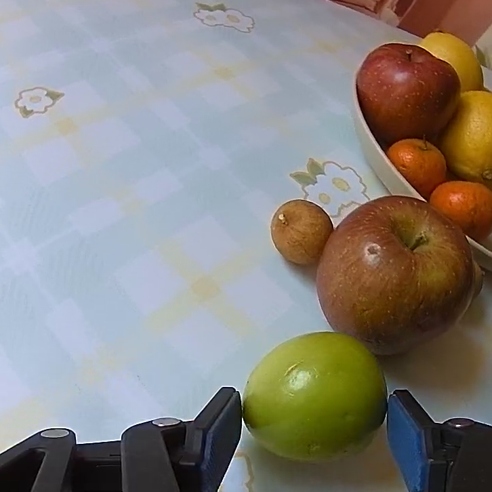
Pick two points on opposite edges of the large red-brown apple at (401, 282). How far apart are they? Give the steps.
Actual size ≈ 5.8 cm
Edges: (333, 231), (455, 322)
Apparent size = sqrt((455 - 333)^2 + (322 - 231)^2) = 152 px
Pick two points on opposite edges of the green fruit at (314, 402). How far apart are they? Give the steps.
Actual size ≈ 4.0 cm
Edges: (314, 333), (314, 461)
Apparent size = 461 - 333 = 128 px
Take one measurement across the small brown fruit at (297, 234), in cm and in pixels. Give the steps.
Actual size ≈ 2.7 cm
Edges: (285, 259), (313, 203)
Apparent size = sqrt((313 - 285)^2 + (259 - 203)^2) = 63 px
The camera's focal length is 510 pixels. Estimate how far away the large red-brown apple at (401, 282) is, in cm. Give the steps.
Distance from the camera = focal length * actual size / apparent size = 510 * 5.8 / 152 = 19.5 cm
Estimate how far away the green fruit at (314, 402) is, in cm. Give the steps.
Distance from the camera = focal length * actual size / apparent size = 510 * 4.0 / 128 = 15.9 cm
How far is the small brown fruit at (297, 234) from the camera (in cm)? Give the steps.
Distance from the camera = focal length * actual size / apparent size = 510 * 2.7 / 63 = 21.9 cm
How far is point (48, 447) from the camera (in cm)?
8.4
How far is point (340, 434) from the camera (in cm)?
14.8
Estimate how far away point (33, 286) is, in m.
0.17
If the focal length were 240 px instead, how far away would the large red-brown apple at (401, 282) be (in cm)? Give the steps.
Distance from the camera = focal length * actual size / apparent size = 240 * 5.8 / 152 = 9.2 cm
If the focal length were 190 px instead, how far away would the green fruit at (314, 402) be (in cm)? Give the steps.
Distance from the camera = focal length * actual size / apparent size = 190 * 4.0 / 128 = 5.9 cm
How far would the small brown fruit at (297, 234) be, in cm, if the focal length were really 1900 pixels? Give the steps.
Distance from the camera = focal length * actual size / apparent size = 1900 * 2.7 / 63 = 81.4 cm
